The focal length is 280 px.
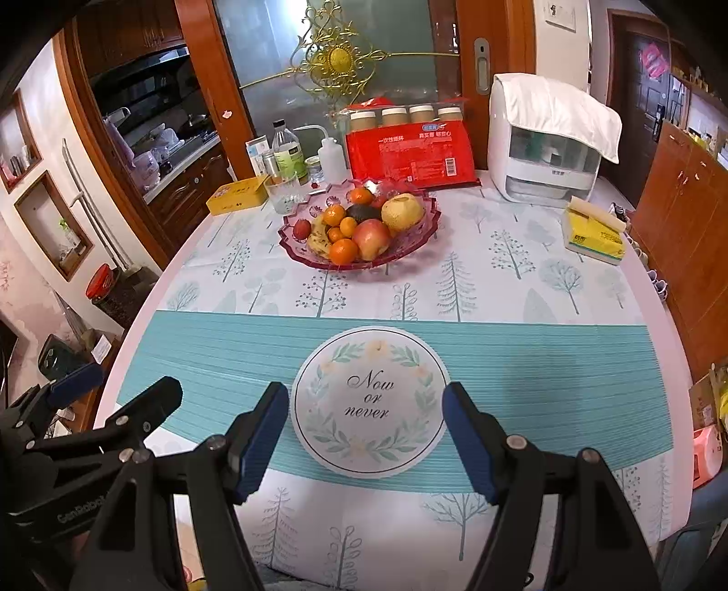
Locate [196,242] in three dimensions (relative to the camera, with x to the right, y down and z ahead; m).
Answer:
(-0.447, -0.186, 0.624)

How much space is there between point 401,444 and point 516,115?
0.56m

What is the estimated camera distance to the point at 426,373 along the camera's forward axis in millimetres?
341

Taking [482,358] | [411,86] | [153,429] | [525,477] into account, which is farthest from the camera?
[411,86]

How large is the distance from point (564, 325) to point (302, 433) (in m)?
0.40

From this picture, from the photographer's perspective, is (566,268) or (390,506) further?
(566,268)

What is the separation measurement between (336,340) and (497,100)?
22.20 inches

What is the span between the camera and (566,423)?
26.4 cm

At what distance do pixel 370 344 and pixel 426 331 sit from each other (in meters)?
0.08

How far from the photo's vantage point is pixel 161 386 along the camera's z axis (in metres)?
0.11

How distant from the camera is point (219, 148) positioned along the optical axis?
1511 mm

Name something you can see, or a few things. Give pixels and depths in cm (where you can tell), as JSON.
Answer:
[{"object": "pink glass fruit bowl", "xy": [425, 225]}, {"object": "apple", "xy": [371, 239], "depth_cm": 42.5}, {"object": "pear", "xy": [402, 212], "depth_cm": 41.4}, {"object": "dark avocado", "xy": [361, 212], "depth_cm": 48.1}, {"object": "spotted banana", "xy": [318, 241], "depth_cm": 44.9}]

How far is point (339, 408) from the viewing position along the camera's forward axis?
1.082 feet

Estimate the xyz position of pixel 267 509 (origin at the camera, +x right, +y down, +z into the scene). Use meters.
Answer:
(-0.117, 0.237, 0.257)

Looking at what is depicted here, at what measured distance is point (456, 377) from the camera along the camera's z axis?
1.089 ft

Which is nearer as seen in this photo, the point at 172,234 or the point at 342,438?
the point at 342,438

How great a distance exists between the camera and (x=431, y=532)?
225mm

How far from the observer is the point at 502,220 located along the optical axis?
50.0 centimetres
